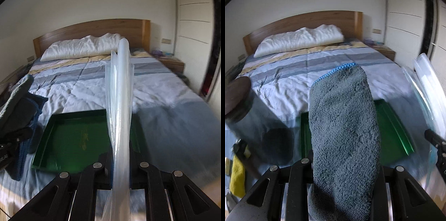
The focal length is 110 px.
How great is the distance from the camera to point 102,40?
1.071m

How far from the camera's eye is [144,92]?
50.7cm

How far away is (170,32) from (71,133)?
201.2cm

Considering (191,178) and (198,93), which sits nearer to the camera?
(191,178)

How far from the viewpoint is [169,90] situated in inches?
19.69

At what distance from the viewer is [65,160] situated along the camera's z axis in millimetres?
281

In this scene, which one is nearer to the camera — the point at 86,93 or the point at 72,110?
the point at 72,110

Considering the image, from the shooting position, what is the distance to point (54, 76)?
2.702ft

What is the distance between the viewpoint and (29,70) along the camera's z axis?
3.842 feet

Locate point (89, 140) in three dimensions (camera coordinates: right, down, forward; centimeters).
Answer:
(-6.7, 9.3, 33.4)

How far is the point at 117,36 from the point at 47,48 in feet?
3.740

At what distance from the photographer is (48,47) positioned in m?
1.349

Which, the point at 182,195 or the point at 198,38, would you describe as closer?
the point at 182,195

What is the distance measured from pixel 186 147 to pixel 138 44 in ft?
5.238

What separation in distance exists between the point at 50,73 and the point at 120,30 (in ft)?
3.661

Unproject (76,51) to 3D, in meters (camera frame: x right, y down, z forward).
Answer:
(-0.398, -0.664, 1.082)

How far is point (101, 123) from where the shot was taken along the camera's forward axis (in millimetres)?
383

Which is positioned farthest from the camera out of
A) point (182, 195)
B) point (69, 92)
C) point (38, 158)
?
point (69, 92)

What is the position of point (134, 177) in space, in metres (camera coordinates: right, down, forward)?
(0.016, 0.046, 0.064)

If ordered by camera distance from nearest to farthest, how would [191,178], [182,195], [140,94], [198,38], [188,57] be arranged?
1. [182,195]
2. [191,178]
3. [140,94]
4. [198,38]
5. [188,57]

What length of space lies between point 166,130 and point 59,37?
5.898ft

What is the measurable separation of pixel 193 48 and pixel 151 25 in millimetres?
731

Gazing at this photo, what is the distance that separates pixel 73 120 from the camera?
0.402m
